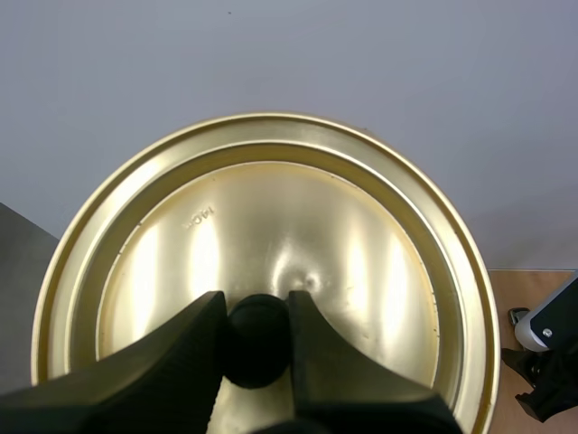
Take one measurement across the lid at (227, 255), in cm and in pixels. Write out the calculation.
Actual size ≈ 15.9 cm
Edges: (64, 237), (490, 285)
Apparent size = √((490 - 64)² + (285 - 237)²) = 429 px
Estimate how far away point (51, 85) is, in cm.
27.0
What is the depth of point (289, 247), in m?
0.144
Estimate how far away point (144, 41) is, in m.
0.233
